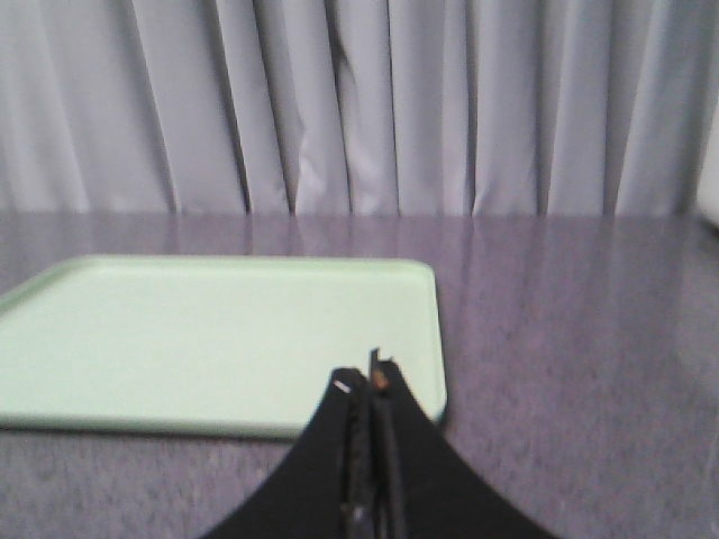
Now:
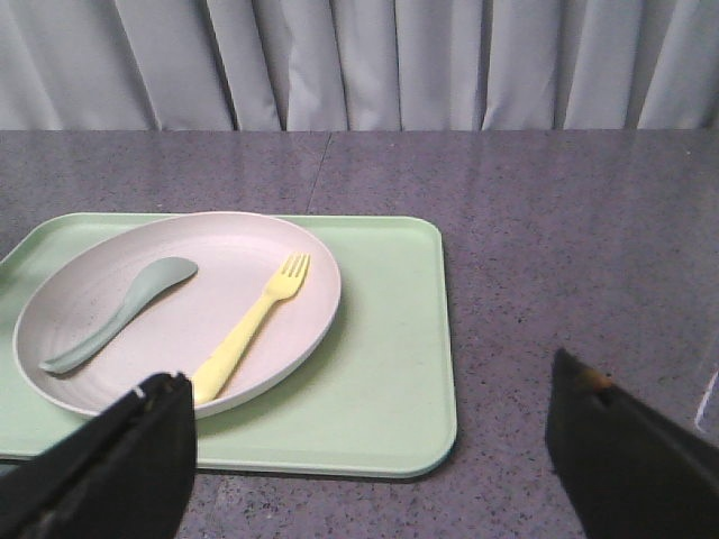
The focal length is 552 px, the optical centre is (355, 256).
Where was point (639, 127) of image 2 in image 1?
[616, 214]
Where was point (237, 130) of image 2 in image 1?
[250, 213]
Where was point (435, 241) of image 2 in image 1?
[429, 284]
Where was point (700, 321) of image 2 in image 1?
[680, 339]
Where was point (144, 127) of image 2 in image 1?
[164, 209]
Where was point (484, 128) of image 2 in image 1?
[475, 214]
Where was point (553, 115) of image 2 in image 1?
[536, 203]
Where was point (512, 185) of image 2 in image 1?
[501, 248]
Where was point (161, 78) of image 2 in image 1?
[185, 163]
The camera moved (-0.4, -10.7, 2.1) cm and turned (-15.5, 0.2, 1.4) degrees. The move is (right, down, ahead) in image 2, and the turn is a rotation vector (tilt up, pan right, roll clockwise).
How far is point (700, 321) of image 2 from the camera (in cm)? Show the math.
In image 1: (680, 339)
Lens distortion: small
Without the rotation = (680, 339) rotated by (15.5, -0.2, -1.4) degrees = (677, 181)
Parallax in y = 181 − 321 = -140 px
Pixels from centre = 181 − 256 = -75 px
Depth = (focal length × move down − pixels from centre × move ahead) ÷ parallax = (552 × (-10.7) − (-75) × 2.1) ÷ (-140) = (-5906.4 − (-157.5)) ÷ (-140) = -5748.9 ÷ (-140) = 41.1 cm
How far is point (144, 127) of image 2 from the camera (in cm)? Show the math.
In image 1: (164, 209)
Lens distortion: small
Without the rotation = (164, 209) rotated by (15.5, -0.2, -1.4) degrees = (147, 56)
Parallax in y = 56 − 127 = -71 px
Pixels from centre = 56 − 256 = -200 px
Depth = (focal length × move down − pixels from centre × move ahead) ÷ parallax = (552 × (-10.7) − (-200) × 2.1) ÷ (-71) = (-5906.4 − (-420)) ÷ (-71) = -5486.4 ÷ (-71) = 77.3 cm
